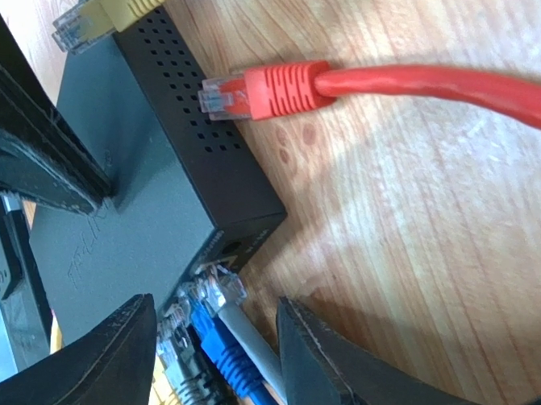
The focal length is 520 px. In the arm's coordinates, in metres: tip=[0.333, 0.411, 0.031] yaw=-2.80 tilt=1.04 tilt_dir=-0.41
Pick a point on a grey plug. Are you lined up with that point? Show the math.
Grey plug: at (231, 301)
Spot straight below the gripper: (236, 301)
Gap right in the image ≈ -0.003 m
Gap up in the image ≈ -0.001 m
Image right, in the arm's axes = (cos(yaw), sin(yaw)) = (cos(-2.80), sin(-2.80)) = (-0.942, -0.335)
Image up, in the arm's axes = (-sin(yaw), cos(yaw)) = (0.335, -0.942)
Move = gap right × image right + gap up × image up = -0.003 × (-0.942, -0.335) + (-0.001) × (0.335, -0.942) = (0.002, 0.002) m
New position = tip + move = (0.333, 0.411) + (0.002, 0.002) = (0.335, 0.413) m
Distance to move = √(0.002² + 0.002²) = 0.003 m
Lined up (within 0.02 m)? 0.003 < 0.02, so yes
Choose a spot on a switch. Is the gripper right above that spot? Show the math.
Switch: at (140, 198)
Spot straight below the gripper: (236, 301)
Gap right in the image ≈ -0.034 m
Gap up in the image ≈ 0.027 m
Image right, in the arm's axes = (cos(yaw), sin(yaw)) = (cos(-2.80), sin(-2.80)) = (-0.942, -0.335)
Image up, in the arm's axes = (-sin(yaw), cos(yaw)) = (0.335, -0.942)
Move = gap right × image right + gap up × image up = -0.034 × (-0.942, -0.335) + 0.027 × (0.335, -0.942) = (0.041, -0.014) m
New position = tip + move = (0.333, 0.411) + (0.041, -0.014) = (0.374, 0.397) m
Distance to move = √(0.041² + (-0.014)²) = 0.043 m
Lined up (within 0.02 m)? 0.043 ≥ 0.02, so no
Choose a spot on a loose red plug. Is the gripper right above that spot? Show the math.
Loose red plug: at (249, 90)
Spot straight below the gripper: (236, 301)
Gap right in the image ≈ 0.005 m
Gap up in the image ≈ 0.059 m
Image right, in the arm's axes = (cos(yaw), sin(yaw)) = (cos(-2.80), sin(-2.80)) = (-0.942, -0.335)
Image up, in the arm's axes = (-sin(yaw), cos(yaw)) = (0.335, -0.942)
Move = gap right × image right + gap up × image up = 0.005 × (-0.942, -0.335) + 0.059 × (0.335, -0.942) = (0.015, -0.057) m
New position = tip + move = (0.333, 0.411) + (0.015, -0.057) = (0.348, 0.354) m
Distance to move = √(0.015² + (-0.057)²) = 0.059 m
Lined up (within 0.02 m)? 0.059 ≥ 0.02, so no
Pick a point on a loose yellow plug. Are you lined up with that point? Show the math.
Loose yellow plug: at (97, 6)
Spot straight below the gripper: (236, 301)
Gap right in the image ≈ -0.036 m
Gap up in the image ≈ 0.083 m
Image right, in the arm's axes = (cos(yaw), sin(yaw)) = (cos(-2.80), sin(-2.80)) = (-0.942, -0.335)
Image up, in the arm's axes = (-sin(yaw), cos(yaw)) = (0.335, -0.942)
Move = gap right × image right + gap up × image up = -0.036 × (-0.942, -0.335) + 0.083 × (0.335, -0.942) = (0.062, -0.066) m
New position = tip + move = (0.333, 0.411) + (0.062, -0.066) = (0.395, 0.345) m
Distance to move = √(0.062² + (-0.066)²) = 0.091 m
Lined up (within 0.02 m)? 0.091 ≥ 0.02, so no
